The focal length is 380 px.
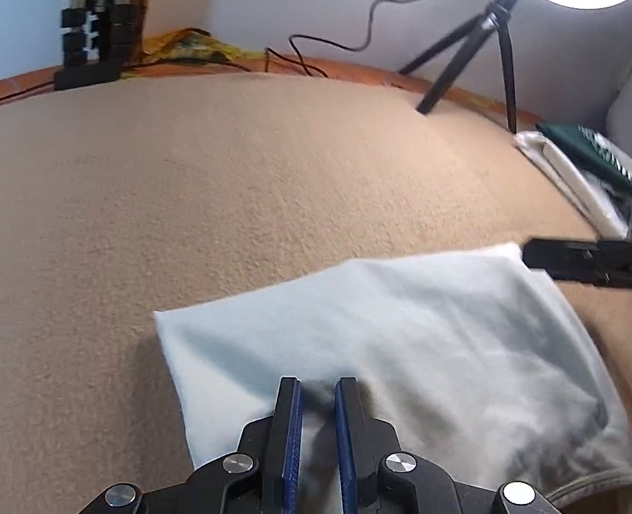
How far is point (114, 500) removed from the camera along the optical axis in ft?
0.193

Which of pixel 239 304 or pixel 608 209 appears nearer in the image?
pixel 239 304

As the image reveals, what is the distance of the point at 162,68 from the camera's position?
35.4 cm

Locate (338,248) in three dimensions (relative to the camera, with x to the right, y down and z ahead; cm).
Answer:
(1.3, -0.5, 22.5)

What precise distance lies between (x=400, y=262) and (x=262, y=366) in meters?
0.093

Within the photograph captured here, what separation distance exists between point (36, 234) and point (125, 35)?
24.9cm

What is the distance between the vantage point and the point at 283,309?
17.0 centimetres

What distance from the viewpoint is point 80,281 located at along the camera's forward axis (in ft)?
0.558

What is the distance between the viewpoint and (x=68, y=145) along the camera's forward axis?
24.0 centimetres

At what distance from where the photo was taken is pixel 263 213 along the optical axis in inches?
9.10

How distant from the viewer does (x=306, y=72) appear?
41.9 centimetres

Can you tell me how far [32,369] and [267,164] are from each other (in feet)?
0.653

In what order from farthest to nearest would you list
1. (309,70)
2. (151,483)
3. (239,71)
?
(309,70) → (239,71) → (151,483)

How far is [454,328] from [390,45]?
0.456 metres

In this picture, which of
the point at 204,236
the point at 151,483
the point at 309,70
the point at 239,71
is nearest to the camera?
the point at 151,483

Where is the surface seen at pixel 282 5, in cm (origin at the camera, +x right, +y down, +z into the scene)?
(-4.1, -31.1, 39.7)

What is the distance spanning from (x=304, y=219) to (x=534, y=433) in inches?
7.00

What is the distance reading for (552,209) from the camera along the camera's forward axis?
0.354m

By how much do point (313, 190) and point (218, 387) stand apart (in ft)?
0.502

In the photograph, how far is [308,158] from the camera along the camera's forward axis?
0.281m

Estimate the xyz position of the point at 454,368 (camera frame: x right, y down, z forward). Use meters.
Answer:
(0.066, 0.052, 0.168)

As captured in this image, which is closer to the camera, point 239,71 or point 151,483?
point 151,483

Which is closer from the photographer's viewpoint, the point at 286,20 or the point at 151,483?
the point at 151,483
